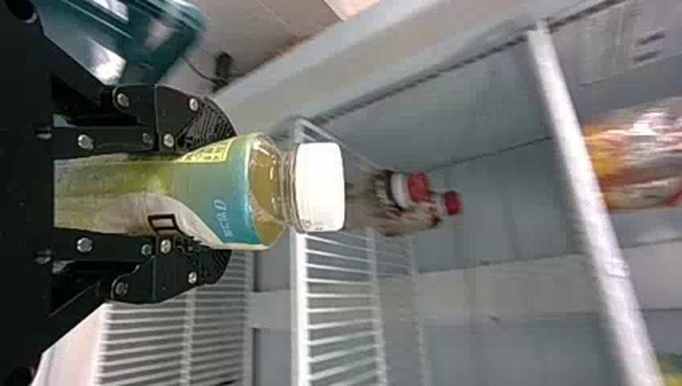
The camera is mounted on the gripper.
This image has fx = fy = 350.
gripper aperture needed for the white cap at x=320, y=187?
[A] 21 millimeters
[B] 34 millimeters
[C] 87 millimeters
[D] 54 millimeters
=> A
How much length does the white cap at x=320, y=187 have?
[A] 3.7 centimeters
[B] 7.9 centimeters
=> A
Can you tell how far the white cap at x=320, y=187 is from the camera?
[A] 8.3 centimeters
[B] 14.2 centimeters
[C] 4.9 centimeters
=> B
